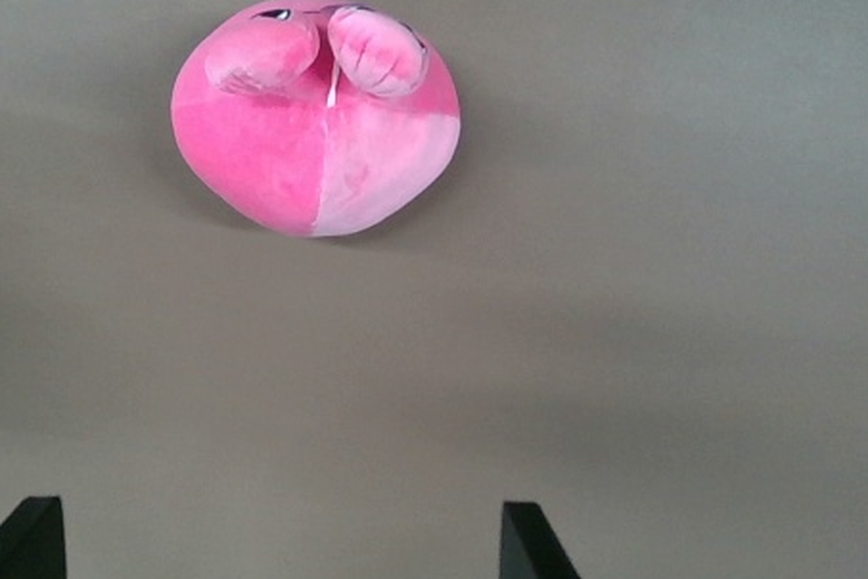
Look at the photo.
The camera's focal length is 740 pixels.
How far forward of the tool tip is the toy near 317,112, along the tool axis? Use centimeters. 26
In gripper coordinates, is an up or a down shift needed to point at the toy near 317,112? up
